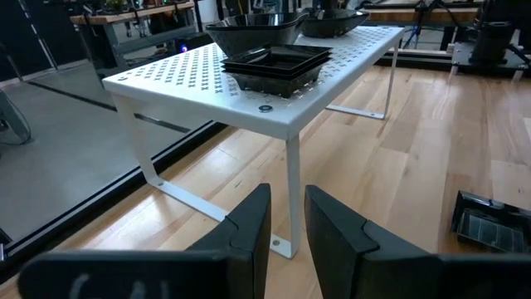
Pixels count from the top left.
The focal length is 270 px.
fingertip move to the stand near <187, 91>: left 81 millimeters, up 25 millimeters, forward 141 millimeters
